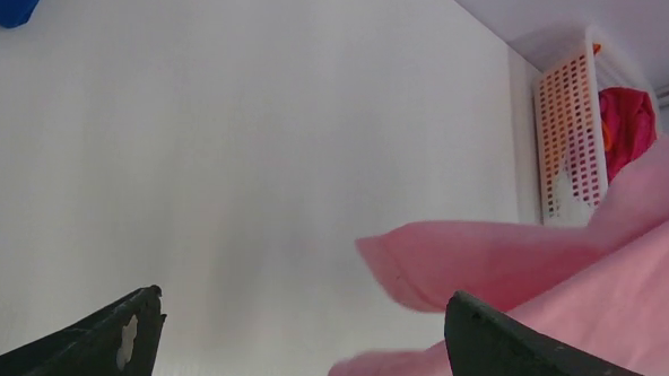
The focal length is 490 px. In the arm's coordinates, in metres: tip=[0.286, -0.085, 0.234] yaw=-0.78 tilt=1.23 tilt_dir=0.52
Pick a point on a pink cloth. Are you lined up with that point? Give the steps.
Pink cloth: at (608, 306)
Going straight down, the gripper lands at: (95, 340)
Gap right in the image: about 0.126 m
Gap up in the image: about 0.005 m
Image right, in the arm's axes = (cos(yaw), sin(yaw)) = (cos(-0.78), sin(-0.78)) = (0.711, -0.703)
Image up, in the arm's axes = (-sin(yaw), cos(yaw)) = (0.703, 0.711)
Move = gap right * image right + gap up * image up = 0.126 * (0.711, -0.703) + 0.005 * (0.703, 0.711) = (0.093, -0.085) m
Target = tip + move = (0.286, -0.085) + (0.093, -0.085) = (0.379, -0.170) m
Length of the move = sqrt(0.093^2 + (-0.085)^2) = 0.126 m
Lined up (within 0.02 m)? 0.126 >= 0.02, so no
